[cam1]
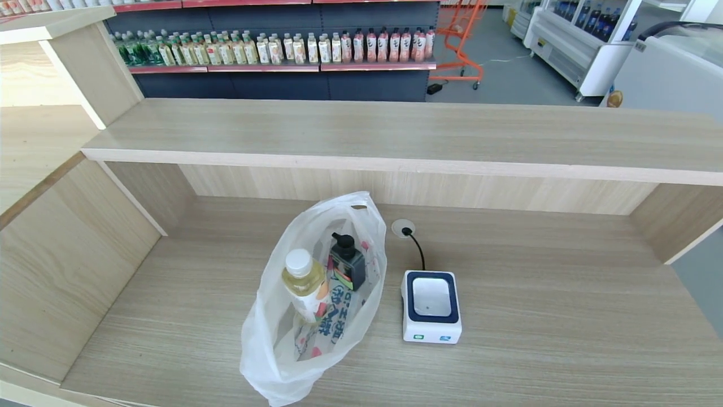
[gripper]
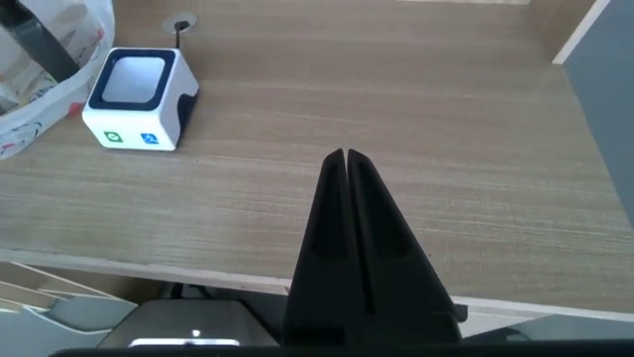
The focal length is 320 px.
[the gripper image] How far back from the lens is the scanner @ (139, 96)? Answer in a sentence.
The distance from the camera to the scanner @ (139, 96) is 36.8 cm.
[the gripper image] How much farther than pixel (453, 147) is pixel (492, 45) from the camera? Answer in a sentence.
The depth offset of pixel (492, 45) relative to pixel (453, 147) is 10.1 cm.
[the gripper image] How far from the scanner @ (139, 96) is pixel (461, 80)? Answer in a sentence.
The scanner @ (139, 96) lies at a distance from pixel (461, 80) of about 42.1 cm.
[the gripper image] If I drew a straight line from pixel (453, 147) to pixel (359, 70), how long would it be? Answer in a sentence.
The segment joining pixel (453, 147) and pixel (359, 70) has a length of 17.6 cm.
